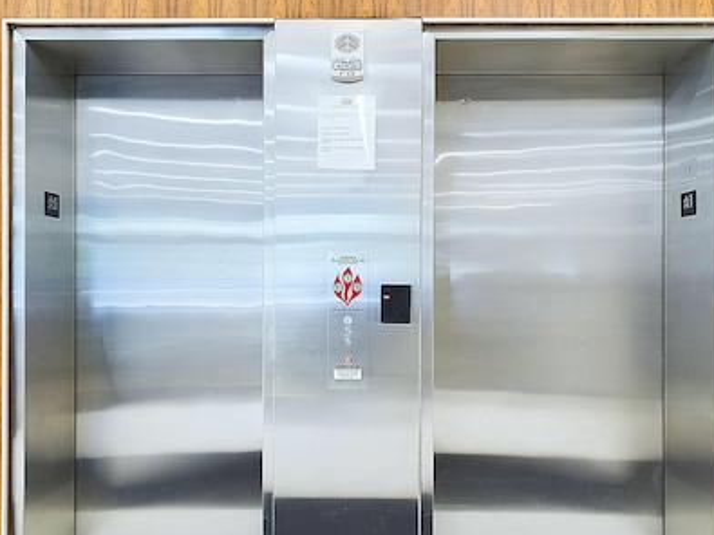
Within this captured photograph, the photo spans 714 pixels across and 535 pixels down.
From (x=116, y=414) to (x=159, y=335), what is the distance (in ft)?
1.47

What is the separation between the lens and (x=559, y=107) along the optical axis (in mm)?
3172

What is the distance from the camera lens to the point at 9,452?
104 inches

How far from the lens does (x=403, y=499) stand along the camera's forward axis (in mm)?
2572

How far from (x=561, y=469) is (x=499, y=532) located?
17.1 inches

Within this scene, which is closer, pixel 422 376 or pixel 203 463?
pixel 422 376

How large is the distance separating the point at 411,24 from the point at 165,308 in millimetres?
1760

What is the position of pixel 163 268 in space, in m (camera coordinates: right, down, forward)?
(-0.96, 0.01, 3.18)

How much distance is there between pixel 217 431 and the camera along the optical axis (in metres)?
3.17

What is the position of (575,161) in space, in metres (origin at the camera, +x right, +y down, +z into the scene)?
(1.08, -0.52, 3.16)

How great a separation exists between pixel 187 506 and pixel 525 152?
95.5 inches

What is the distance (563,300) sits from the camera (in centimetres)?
315

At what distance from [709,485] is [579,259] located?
1.14 meters

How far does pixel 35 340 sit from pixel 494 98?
239 cm

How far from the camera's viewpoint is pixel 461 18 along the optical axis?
2598 mm

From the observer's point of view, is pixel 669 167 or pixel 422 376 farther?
pixel 669 167

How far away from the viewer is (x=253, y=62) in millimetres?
2991

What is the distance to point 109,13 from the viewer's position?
2632 millimetres

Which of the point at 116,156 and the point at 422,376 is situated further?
the point at 116,156

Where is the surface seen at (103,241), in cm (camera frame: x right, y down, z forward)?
(-125, -13, 317)

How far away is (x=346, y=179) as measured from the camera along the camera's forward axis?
2591 millimetres
